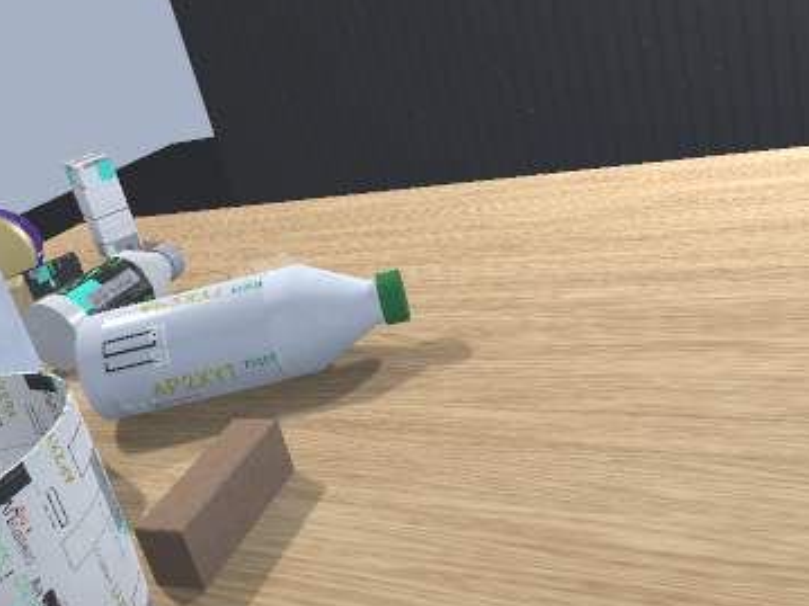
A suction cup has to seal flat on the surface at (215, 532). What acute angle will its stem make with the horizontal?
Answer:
0°
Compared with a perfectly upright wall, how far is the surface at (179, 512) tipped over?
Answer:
89°
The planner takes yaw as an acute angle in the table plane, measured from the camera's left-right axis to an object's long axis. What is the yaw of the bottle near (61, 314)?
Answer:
66°
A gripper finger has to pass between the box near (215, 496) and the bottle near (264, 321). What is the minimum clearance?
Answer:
0.064 meters
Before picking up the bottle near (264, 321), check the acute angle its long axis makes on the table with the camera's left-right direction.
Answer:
1°
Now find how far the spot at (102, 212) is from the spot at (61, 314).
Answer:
0.273 meters
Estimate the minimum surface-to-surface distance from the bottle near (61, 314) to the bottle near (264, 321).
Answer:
0.061 meters
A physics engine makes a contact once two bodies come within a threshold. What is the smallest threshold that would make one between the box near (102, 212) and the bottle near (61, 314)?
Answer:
0.158 meters
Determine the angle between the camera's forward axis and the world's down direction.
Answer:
67°
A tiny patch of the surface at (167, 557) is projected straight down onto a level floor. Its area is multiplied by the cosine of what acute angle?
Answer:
90°
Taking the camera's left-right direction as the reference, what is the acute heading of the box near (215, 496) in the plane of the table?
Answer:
69°
